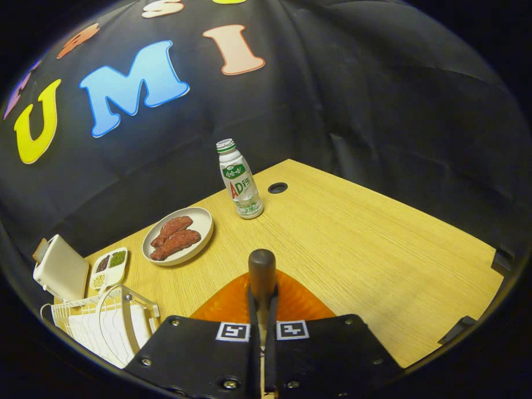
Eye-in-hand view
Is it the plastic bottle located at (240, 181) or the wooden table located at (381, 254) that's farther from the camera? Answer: The plastic bottle.
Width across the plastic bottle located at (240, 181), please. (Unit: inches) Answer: 2.2 inches.
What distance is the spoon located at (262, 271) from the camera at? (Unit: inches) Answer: 3.7 inches.
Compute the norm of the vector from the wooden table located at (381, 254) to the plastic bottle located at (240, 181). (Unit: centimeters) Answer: 28.5 centimeters.
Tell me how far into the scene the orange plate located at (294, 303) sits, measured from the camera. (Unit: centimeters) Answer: 9.3 centimeters.
